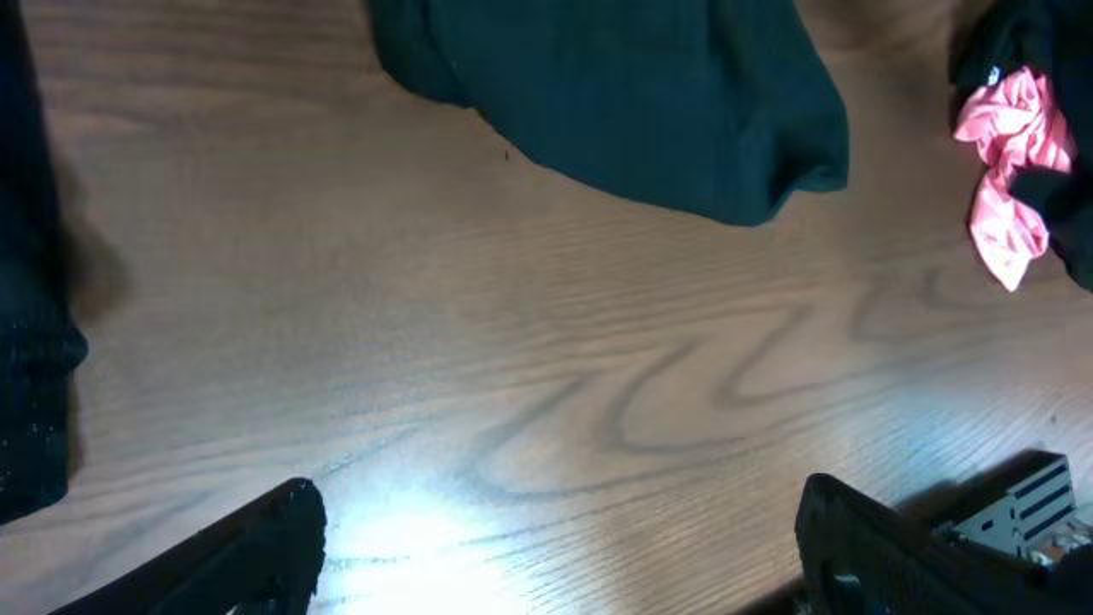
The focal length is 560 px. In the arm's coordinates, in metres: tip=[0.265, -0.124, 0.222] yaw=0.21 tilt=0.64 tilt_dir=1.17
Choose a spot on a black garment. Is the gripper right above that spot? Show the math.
Black garment: at (666, 99)
Going straight down, the gripper lands at: (383, 389)
Gap right in the image ≈ 0.169 m
Gap up in the image ≈ 0.184 m
Image right, in the arm's axes = (cos(yaw), sin(yaw)) = (cos(0.21), sin(0.21)) = (0.978, 0.208)
Image up, in the arm's axes = (-sin(yaw), cos(yaw)) = (-0.208, 0.978)
Move = gap right × image right + gap up × image up = 0.169 × (0.978, 0.208) + 0.184 × (-0.208, 0.978) = (0.127, 0.215) m
Goal = tip + move = (0.265, -0.124) + (0.127, 0.215) = (0.392, 0.091) m
Distance to move = √(0.127² + 0.215²) = 0.250 m
Lined up (within 0.02 m)? 0.250 ≥ 0.02, so no
